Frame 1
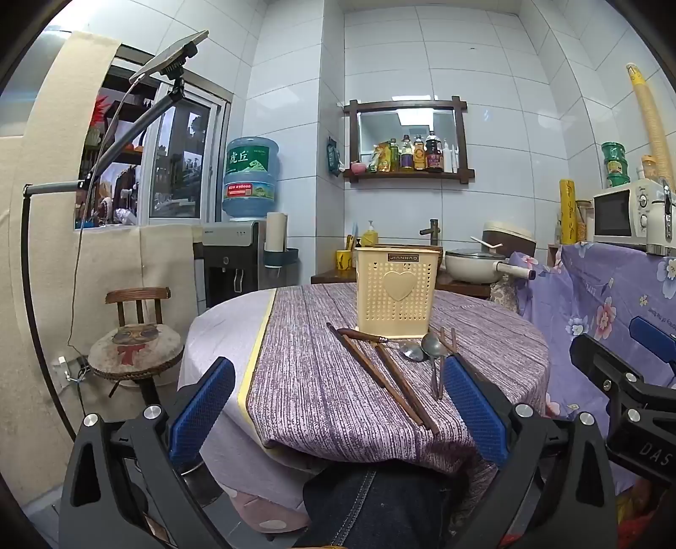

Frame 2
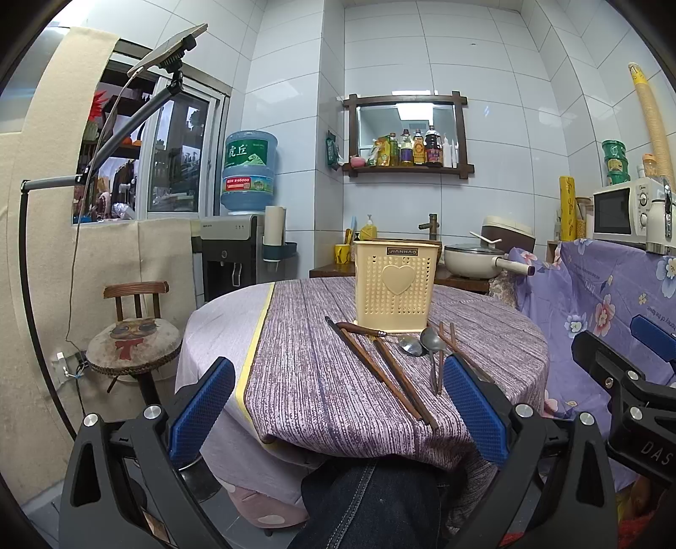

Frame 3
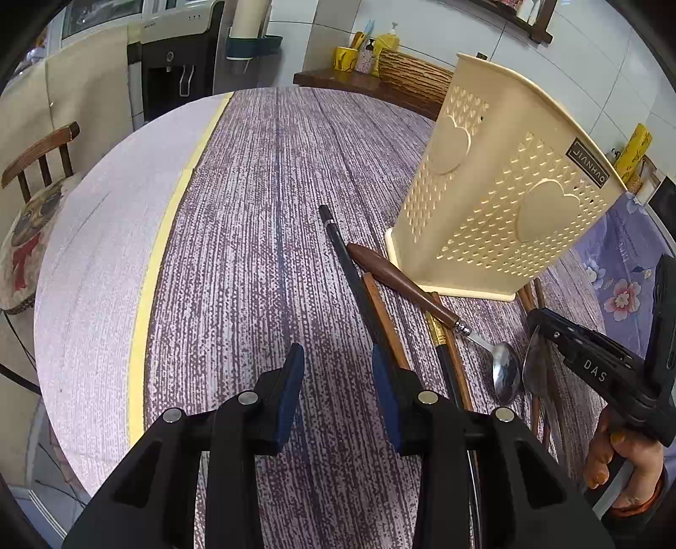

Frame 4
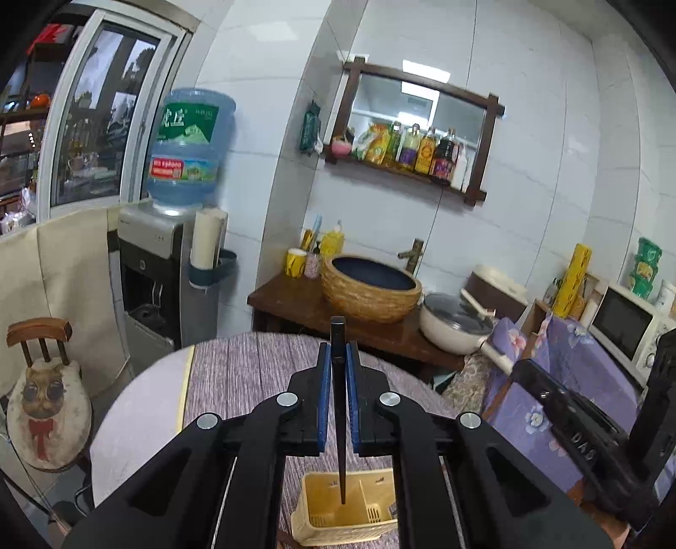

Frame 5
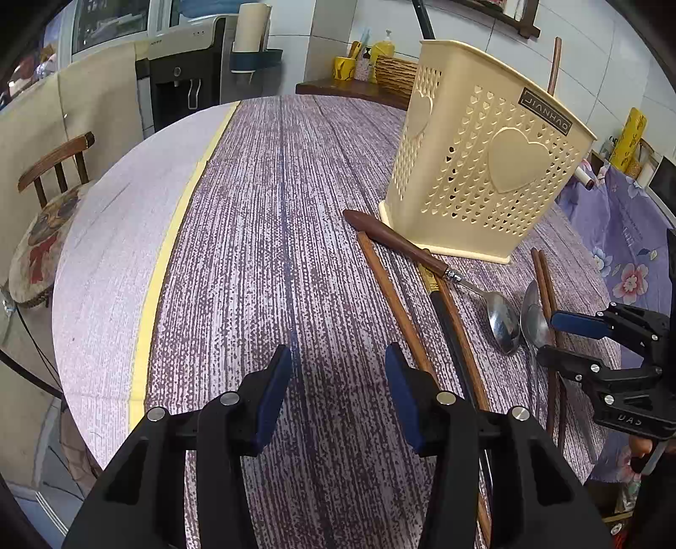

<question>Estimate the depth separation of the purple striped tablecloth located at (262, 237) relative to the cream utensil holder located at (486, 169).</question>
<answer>Approximately 0.044 meters.</answer>
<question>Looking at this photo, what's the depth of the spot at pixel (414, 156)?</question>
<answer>Approximately 0.152 meters.</answer>
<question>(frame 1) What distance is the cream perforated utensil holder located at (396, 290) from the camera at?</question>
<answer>Approximately 0.427 meters.</answer>
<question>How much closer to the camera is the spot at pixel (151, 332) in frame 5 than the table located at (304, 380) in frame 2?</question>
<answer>0.171 meters.</answer>
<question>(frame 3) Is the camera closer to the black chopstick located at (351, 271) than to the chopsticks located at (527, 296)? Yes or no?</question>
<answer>Yes.</answer>
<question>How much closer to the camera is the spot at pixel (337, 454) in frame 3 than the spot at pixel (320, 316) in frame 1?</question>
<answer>0.463 meters.</answer>
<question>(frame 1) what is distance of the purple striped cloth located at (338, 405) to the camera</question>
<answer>Approximately 0.254 meters.</answer>
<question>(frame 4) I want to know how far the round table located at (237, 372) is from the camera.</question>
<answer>Approximately 0.522 meters.</answer>
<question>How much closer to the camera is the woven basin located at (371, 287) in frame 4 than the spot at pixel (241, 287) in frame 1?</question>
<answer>0.276 meters.</answer>
